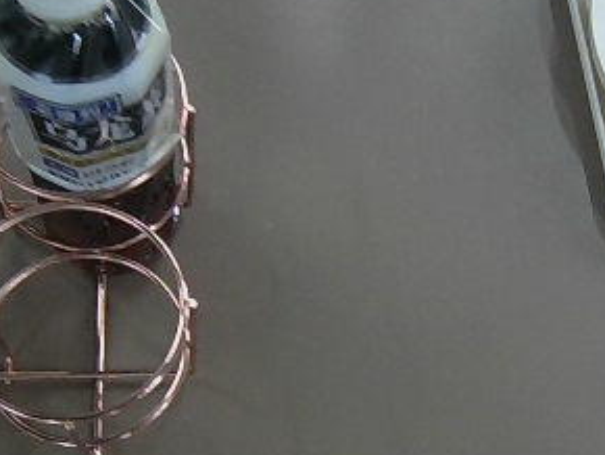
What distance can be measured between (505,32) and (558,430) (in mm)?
235

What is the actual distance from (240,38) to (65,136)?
20.9 cm

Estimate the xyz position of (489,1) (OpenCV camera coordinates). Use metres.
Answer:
(0.110, -0.132, 0.582)

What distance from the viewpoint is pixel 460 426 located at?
19.05 inches

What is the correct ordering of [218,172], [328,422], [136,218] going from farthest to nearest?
[218,172]
[328,422]
[136,218]

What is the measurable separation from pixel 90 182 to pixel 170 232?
0.101 m

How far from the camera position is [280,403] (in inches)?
18.83

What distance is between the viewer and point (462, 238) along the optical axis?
52.3 cm

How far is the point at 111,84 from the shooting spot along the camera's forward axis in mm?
342

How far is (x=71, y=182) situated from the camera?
1.295 ft

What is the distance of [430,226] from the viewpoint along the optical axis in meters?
0.524

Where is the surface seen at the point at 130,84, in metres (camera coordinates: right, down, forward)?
(-0.059, -0.048, 0.345)

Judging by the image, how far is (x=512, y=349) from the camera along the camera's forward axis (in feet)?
1.648

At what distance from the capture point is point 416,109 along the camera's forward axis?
54.9 cm

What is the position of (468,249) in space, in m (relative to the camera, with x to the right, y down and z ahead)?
(0.089, 0.012, 0.521)

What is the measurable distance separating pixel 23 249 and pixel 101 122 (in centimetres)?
15.9

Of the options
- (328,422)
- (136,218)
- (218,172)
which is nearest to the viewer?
(136,218)

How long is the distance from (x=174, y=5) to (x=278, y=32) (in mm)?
58

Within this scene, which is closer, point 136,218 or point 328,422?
point 136,218

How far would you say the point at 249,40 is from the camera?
21.78 inches

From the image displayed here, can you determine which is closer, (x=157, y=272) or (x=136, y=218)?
(x=136, y=218)

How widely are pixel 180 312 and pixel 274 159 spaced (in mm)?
103
